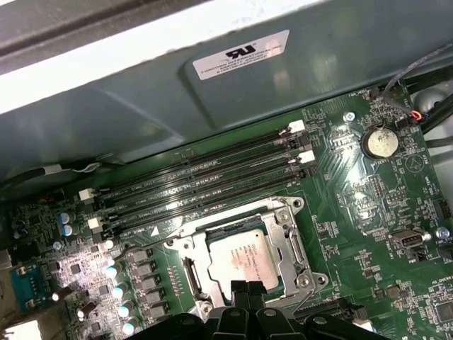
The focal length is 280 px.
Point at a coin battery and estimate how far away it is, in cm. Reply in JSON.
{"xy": [380, 142], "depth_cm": 18.6}
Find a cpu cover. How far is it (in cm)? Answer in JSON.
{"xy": [294, 241], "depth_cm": 18.8}
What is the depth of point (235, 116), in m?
0.168
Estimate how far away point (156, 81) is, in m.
0.088
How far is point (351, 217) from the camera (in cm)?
19.3
